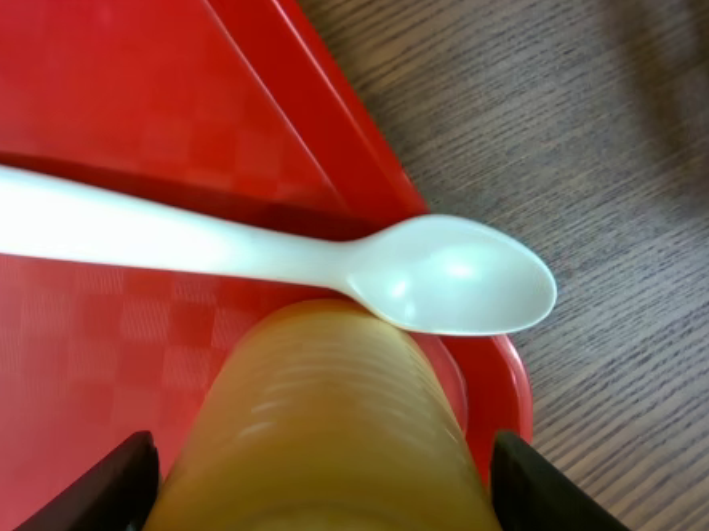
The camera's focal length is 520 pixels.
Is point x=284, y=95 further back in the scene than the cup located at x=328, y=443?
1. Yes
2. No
1
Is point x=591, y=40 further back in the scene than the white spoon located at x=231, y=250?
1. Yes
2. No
1
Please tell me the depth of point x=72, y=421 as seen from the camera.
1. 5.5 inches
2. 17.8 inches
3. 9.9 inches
1
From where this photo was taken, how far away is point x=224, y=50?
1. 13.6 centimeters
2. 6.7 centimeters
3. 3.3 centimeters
1
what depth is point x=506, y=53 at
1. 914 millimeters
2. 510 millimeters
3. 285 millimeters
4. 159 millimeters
4
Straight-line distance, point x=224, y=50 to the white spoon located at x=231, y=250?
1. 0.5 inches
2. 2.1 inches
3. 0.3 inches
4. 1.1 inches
2
